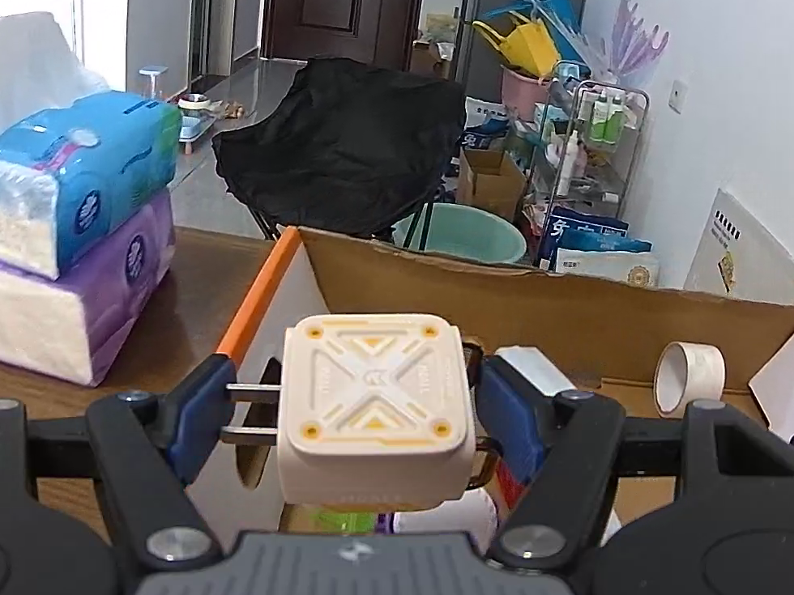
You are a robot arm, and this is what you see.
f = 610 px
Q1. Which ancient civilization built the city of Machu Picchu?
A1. The Inca civilization built Machu Picchu in the 15th century.

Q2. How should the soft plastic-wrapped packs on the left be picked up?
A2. Gently, without squeezing or tearing the wrap.

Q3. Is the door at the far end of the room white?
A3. No, the door at the far end is dark brown.

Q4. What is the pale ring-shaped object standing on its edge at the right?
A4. A roll of tape.

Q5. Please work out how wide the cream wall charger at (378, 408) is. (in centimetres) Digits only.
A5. 4.1

